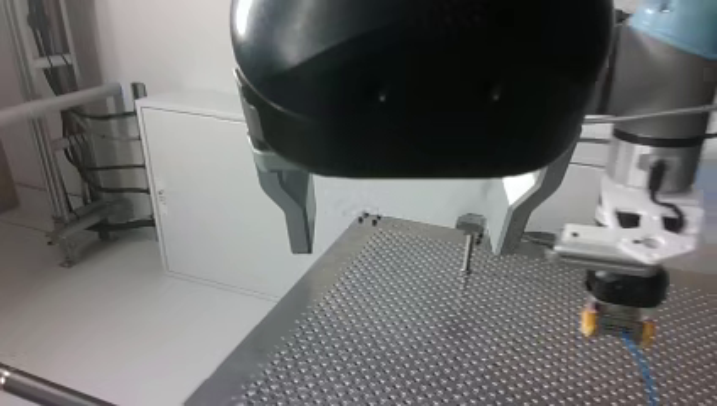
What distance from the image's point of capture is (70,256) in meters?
2.15

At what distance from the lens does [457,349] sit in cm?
70.1

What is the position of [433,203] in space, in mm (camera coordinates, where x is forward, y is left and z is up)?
(1524, -206, 45)

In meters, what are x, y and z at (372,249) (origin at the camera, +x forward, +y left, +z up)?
(0.946, -0.016, -0.056)

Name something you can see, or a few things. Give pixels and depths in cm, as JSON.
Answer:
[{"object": "clip post", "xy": [467, 247], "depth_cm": 86.9}]

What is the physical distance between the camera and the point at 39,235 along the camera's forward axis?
236.4 centimetres

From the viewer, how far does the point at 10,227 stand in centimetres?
243.4

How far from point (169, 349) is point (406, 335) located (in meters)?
1.23

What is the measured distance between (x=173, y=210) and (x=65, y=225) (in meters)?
0.54

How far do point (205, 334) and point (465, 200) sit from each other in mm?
1000

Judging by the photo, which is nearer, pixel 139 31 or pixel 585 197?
pixel 585 197

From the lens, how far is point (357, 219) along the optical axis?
41.66 inches

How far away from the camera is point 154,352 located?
1.69 metres

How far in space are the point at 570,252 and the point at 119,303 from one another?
187.4 cm

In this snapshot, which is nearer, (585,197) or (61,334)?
(585,197)

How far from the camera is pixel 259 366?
0.66 m

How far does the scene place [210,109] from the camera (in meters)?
1.71

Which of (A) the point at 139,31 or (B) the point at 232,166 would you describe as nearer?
(B) the point at 232,166
